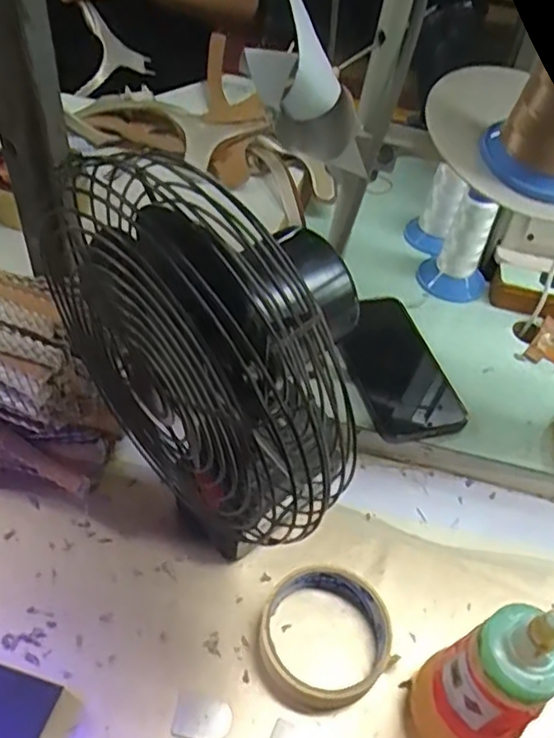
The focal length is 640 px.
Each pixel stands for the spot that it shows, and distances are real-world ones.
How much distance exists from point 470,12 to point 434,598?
73.5 centimetres

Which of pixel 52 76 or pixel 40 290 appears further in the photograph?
pixel 40 290

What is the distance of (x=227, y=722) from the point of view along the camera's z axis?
15.56 inches

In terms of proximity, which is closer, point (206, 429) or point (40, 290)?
point (206, 429)

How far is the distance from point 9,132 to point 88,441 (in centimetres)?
22.0

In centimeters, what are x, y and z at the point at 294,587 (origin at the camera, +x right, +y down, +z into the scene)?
(1.2, 15.5, 44.8)

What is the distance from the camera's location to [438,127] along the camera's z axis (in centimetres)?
38.0

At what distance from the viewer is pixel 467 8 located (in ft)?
2.683

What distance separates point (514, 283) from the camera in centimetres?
63.6

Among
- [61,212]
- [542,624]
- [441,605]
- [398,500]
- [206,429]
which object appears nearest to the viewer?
[542,624]

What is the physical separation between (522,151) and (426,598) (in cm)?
30.8

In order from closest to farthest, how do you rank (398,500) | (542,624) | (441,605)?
(542,624) → (441,605) → (398,500)

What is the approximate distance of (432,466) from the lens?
534 mm

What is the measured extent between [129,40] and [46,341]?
2.532 feet

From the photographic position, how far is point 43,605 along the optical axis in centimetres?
42.9

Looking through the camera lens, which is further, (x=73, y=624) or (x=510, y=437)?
(x=510, y=437)

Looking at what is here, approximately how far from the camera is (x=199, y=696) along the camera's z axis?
15.87 inches

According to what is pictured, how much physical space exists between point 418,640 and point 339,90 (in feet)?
1.169

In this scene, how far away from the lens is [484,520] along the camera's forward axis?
50.8 cm

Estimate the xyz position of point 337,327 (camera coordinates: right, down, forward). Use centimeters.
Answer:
(3.4, -2.3, 35.7)

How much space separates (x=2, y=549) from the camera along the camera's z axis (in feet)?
1.497

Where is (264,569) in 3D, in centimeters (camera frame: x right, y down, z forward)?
(-0.9, 14.7, 46.4)

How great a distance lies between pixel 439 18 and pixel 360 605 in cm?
73.3
